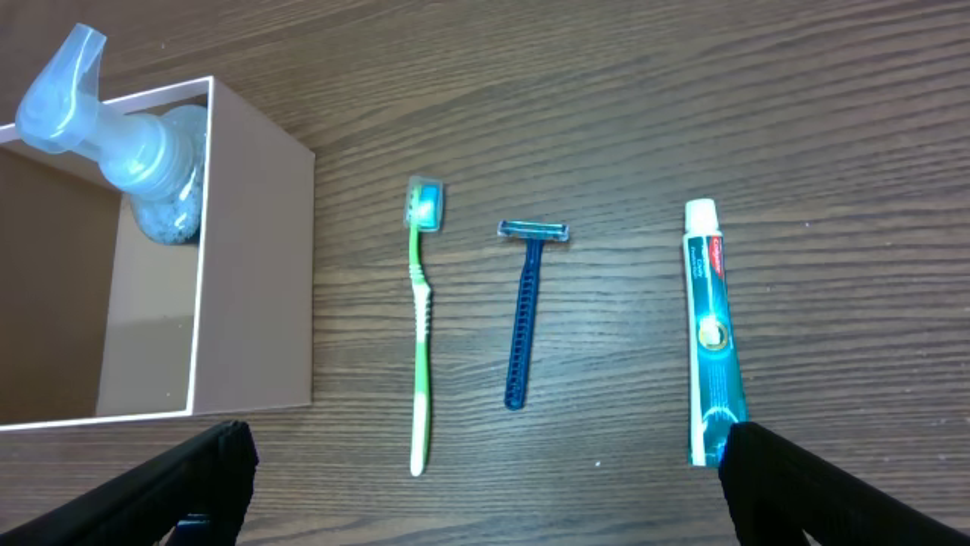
<question>Suppose something hits the bottle near 146,149 on the side opposite the toothpaste tube. Does the bottle near 146,149 move left or right in the image?</question>
<answer>right</answer>
<question>Knock the toothpaste tube into the bottle near 146,149: which way does the bottle near 146,149 go on camera, left or right?</question>
<answer>left</answer>
